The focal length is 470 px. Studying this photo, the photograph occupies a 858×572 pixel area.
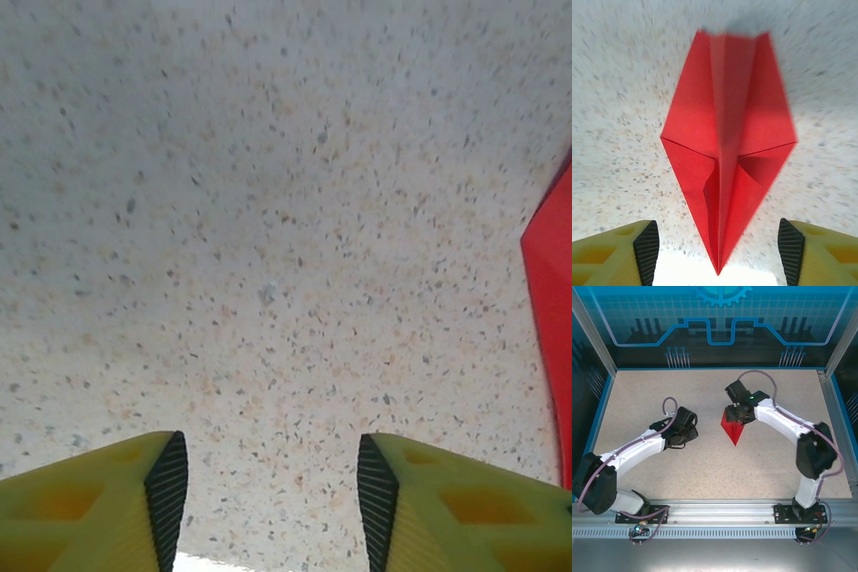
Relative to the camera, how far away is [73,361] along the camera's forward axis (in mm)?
167

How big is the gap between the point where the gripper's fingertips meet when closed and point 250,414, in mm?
98

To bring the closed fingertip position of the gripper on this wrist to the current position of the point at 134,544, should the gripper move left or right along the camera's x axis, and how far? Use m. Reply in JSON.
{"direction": "left", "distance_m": 0.019}

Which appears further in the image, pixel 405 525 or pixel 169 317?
pixel 169 317

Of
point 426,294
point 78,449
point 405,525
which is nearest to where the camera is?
point 405,525

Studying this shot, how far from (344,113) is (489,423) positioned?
16.1 cm

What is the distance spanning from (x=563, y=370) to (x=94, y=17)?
26.8 centimetres

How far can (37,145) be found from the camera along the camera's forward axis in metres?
0.16

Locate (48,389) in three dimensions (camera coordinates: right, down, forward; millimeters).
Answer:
(-86, 38, 164)

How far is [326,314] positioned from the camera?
0.20 meters

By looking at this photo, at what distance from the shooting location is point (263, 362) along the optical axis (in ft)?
0.63

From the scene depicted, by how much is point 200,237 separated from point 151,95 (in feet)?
0.19

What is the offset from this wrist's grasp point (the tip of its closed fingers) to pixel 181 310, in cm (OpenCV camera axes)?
(-3.8, -2.5, 8.7)

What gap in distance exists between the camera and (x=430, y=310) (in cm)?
21.7

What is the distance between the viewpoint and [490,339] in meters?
0.23

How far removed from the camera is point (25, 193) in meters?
0.16

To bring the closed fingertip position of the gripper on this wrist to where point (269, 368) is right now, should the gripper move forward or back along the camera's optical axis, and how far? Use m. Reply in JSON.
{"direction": "forward", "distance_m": 0.099}

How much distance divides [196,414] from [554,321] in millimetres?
184

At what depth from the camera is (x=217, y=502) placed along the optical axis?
0.18 m

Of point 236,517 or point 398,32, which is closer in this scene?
point 236,517

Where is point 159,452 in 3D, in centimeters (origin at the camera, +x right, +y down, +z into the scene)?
(-2.2, 2.9, 7.9)

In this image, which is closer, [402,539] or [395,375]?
[402,539]

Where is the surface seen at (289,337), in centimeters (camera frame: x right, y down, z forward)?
(0.1, 2.2, 19.5)

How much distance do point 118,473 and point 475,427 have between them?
0.20 meters

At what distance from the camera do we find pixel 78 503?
7.0cm

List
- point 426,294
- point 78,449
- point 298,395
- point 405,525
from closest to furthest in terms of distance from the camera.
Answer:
point 405,525 → point 78,449 → point 298,395 → point 426,294

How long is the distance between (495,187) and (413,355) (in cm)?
9.2
